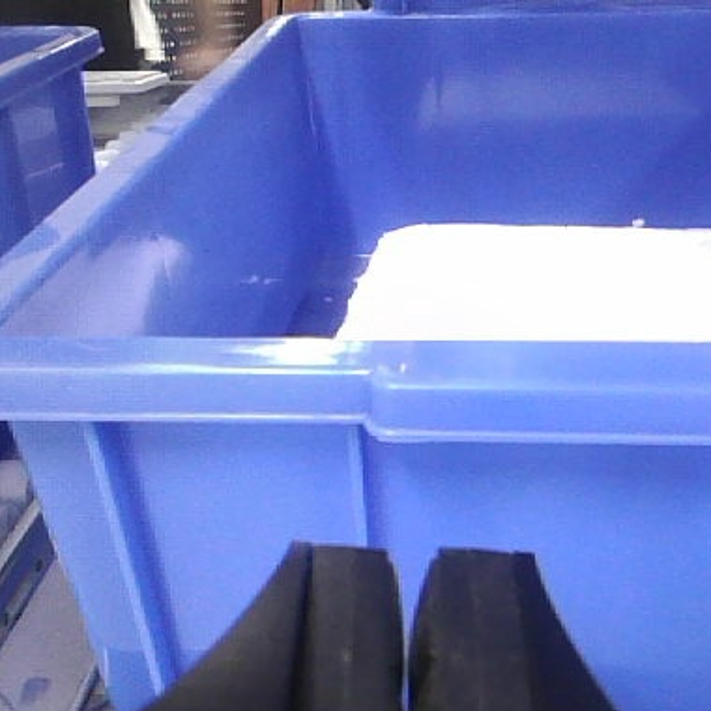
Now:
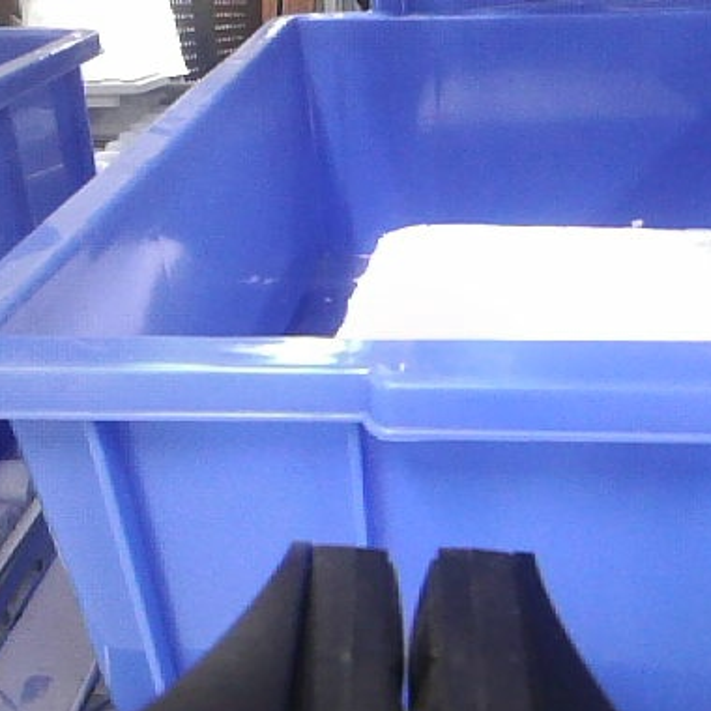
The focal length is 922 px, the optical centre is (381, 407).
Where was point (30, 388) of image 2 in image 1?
[29, 389]
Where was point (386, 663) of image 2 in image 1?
on the gripper
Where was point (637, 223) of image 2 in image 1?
[638, 223]
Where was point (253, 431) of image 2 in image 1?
[253, 432]
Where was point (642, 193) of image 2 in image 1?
[643, 193]
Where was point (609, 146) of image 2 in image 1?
[610, 146]
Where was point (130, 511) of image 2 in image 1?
[129, 512]
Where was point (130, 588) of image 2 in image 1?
[129, 589]
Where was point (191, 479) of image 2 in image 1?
[191, 481]
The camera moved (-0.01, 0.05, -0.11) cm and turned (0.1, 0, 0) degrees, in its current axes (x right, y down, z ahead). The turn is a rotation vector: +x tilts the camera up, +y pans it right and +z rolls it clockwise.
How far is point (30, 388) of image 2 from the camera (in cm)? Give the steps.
Same point in image 1: (29, 389)
Lens distortion: small
With the camera's turn undone = (29, 389) rotated by (-0.1, 0, 0) degrees = (29, 391)
Shift in y = 391 - 388 = 3 px, too small to triangulate
Estimated depth ~ 21.4 cm
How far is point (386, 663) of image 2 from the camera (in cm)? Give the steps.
Same point in image 1: it moves with the camera, so can't triangulate
Estimated depth ~ 9.0 cm
